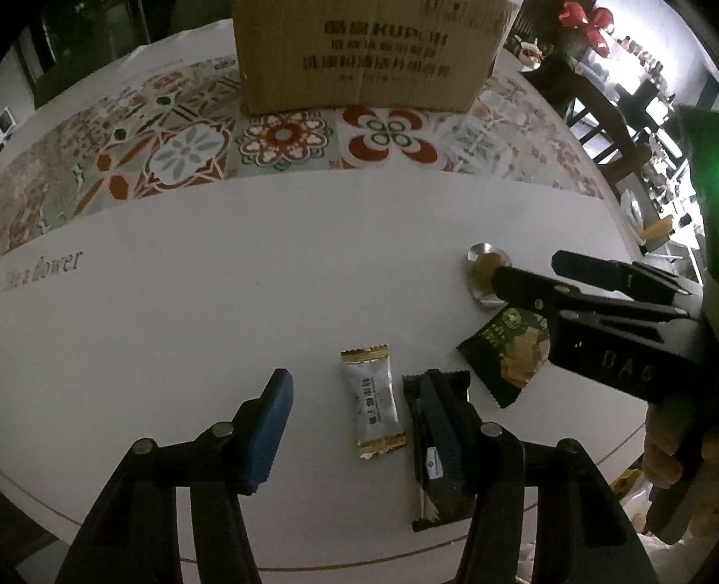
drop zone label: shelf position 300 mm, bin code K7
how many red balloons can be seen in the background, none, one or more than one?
more than one
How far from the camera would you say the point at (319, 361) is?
It's about 14.9cm away.
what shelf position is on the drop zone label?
300 mm
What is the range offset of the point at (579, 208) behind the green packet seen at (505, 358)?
Just about 8.0cm.
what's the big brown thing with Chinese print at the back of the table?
a cardboard box
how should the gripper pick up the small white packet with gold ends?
gently, across its narrow middle
